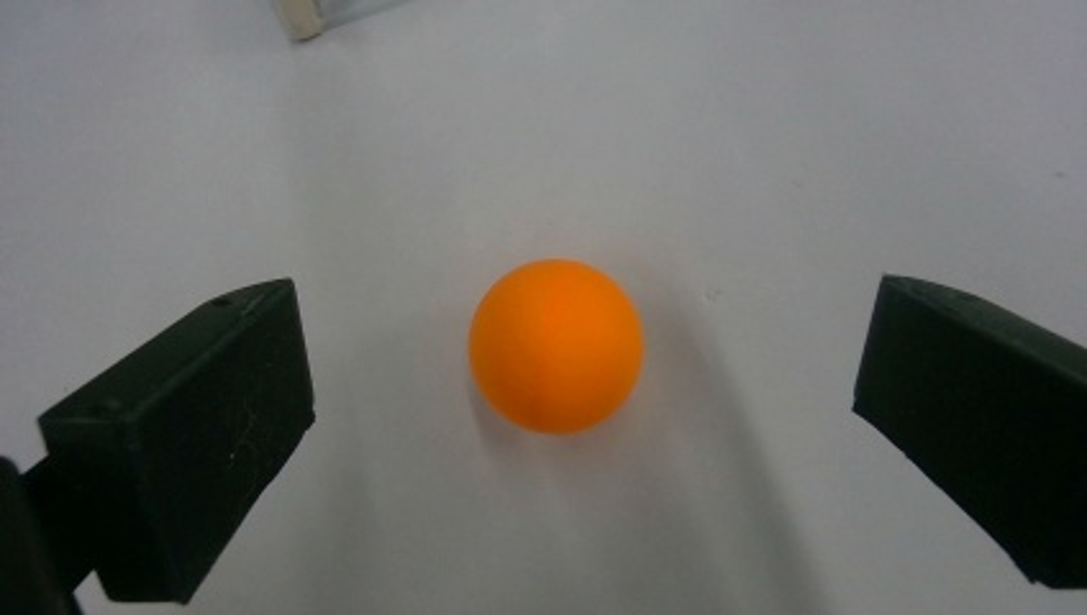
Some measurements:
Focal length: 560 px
What is the depth value of the ball?
Answer:
11.5cm
How wide is the ball, so I know how far to open the claw?
Answer:
3.8cm
